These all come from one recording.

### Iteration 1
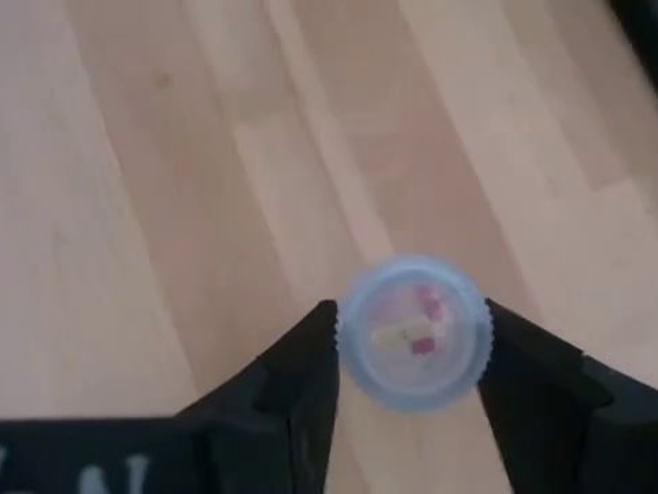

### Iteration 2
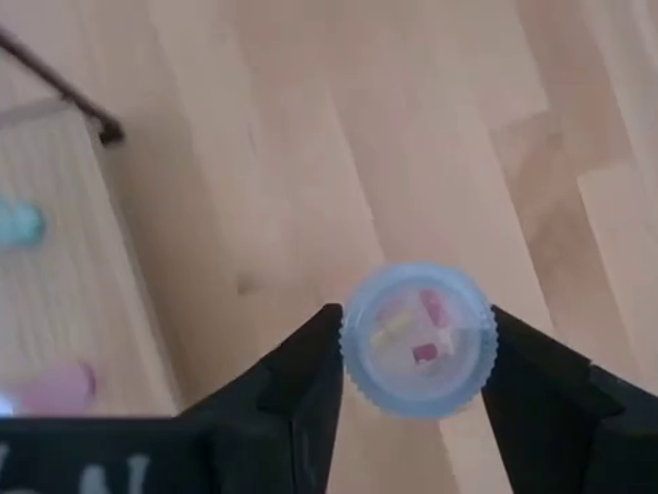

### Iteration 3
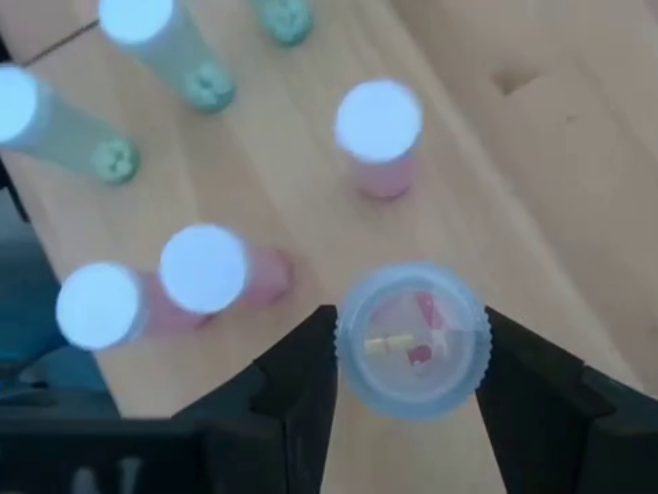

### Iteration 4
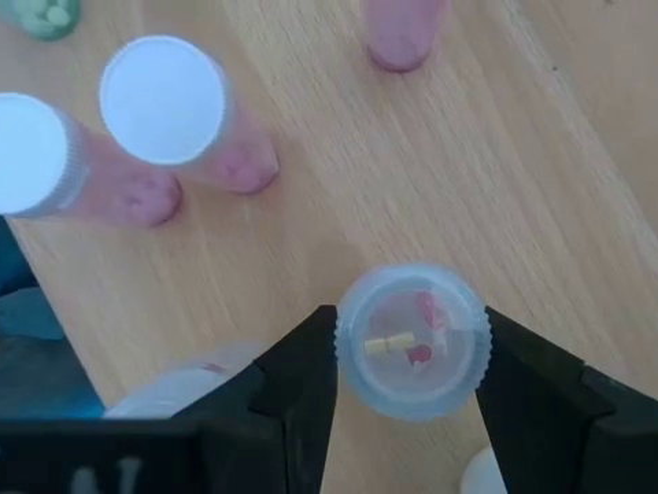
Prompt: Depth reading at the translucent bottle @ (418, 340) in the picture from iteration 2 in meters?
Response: 0.089 m

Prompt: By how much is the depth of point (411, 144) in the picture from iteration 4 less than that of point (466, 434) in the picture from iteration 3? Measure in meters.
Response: 0.024 m

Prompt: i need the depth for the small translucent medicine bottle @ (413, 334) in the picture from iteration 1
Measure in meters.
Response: 0.092 m

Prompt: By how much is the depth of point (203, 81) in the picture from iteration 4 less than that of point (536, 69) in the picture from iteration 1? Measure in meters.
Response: 0.110 m

